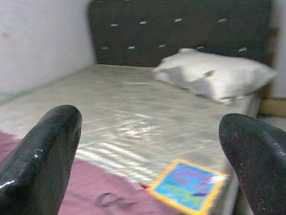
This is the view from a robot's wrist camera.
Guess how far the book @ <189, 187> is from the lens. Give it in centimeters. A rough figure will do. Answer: 59cm
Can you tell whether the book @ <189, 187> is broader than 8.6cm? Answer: yes
